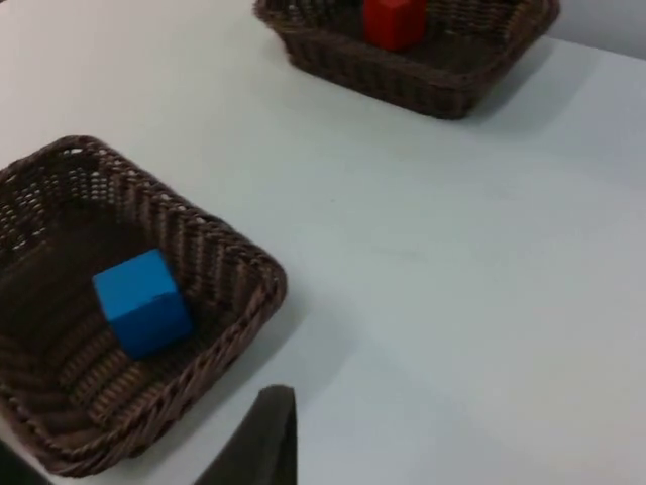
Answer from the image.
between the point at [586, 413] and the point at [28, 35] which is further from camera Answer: The point at [28, 35].
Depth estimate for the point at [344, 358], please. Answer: 0.45 m.
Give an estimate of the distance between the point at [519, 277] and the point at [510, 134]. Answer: 0.18 m.
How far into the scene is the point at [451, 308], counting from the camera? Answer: 0.47 m.
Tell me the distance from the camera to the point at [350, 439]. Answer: 0.41 m.
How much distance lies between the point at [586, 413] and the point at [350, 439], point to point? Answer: 0.16 m.
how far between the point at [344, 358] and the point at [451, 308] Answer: 0.09 m.
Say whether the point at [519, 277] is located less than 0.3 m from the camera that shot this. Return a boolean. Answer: False
